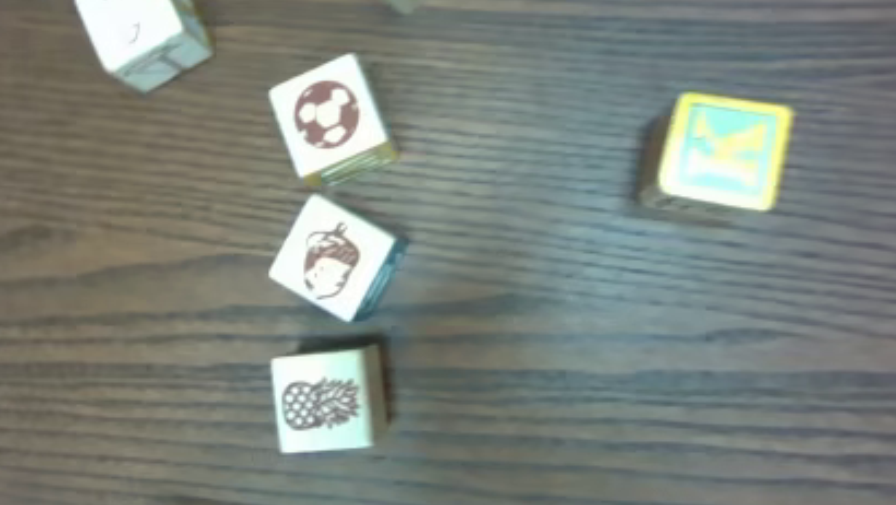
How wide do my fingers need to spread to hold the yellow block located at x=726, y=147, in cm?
About 3.1 cm.
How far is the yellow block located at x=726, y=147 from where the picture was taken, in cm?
About 19.6 cm.
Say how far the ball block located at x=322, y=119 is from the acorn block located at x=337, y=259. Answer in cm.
About 4.4 cm.
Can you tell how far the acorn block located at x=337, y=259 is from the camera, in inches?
About 8.6 in.
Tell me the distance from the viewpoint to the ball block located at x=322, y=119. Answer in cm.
About 22.1 cm.
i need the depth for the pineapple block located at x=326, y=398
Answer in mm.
About 220 mm.
